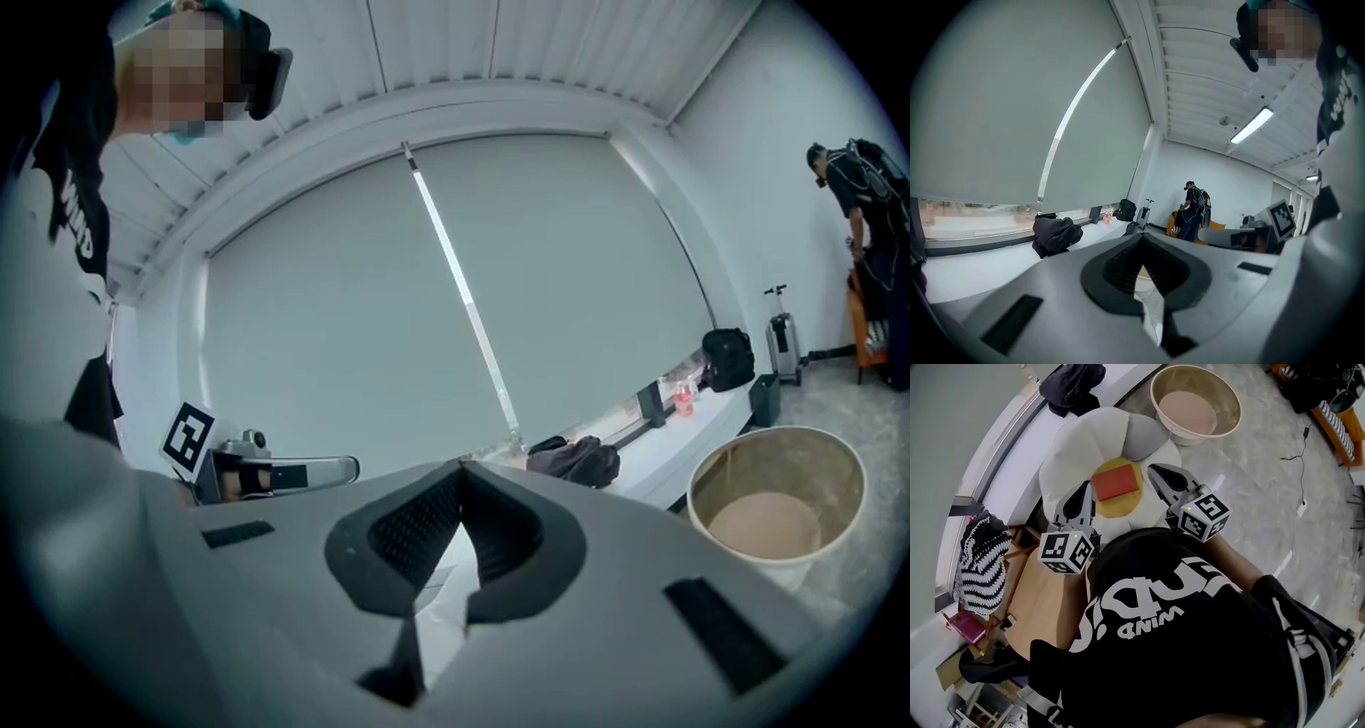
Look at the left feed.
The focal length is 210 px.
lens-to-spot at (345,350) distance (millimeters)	927
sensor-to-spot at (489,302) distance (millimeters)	961
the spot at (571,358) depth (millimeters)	940
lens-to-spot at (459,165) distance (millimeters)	1061
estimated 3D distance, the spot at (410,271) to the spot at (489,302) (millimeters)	409
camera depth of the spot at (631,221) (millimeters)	1059
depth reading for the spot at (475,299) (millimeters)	961
